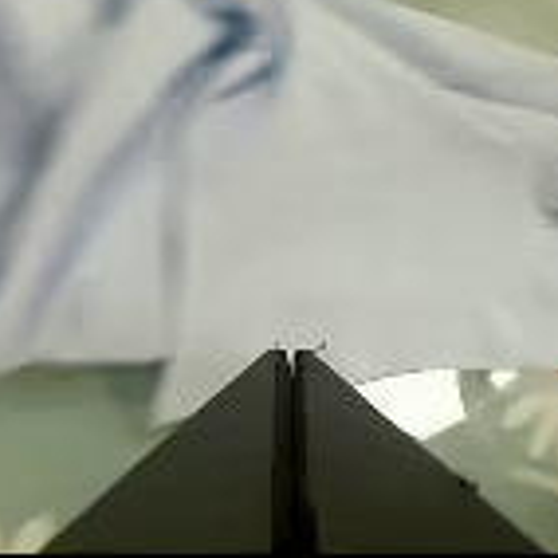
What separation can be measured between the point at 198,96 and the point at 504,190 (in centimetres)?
15.3

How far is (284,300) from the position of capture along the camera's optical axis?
383 mm

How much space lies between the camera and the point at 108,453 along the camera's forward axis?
36.9cm

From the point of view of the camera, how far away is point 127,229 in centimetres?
34.4

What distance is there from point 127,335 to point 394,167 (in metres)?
0.128

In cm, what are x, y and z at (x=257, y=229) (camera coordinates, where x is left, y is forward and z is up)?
(0.8, 36.8, 1.9)

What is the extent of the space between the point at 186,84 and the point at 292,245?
8.0 cm

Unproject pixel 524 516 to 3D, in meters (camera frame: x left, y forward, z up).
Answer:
(-0.125, 0.482, -0.121)

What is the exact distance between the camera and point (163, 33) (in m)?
0.325

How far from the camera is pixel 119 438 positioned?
370 mm

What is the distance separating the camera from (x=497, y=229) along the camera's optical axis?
1.382 ft

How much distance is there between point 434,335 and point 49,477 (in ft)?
0.573

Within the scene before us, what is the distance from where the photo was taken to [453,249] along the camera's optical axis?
1.357ft

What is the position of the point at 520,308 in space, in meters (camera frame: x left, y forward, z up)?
(-0.114, 0.442, -0.014)

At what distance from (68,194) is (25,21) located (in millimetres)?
61

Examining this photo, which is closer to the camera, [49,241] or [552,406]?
[49,241]

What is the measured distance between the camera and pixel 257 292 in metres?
0.377

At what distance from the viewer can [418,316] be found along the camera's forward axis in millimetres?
416

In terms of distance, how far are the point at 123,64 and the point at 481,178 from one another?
0.168 metres
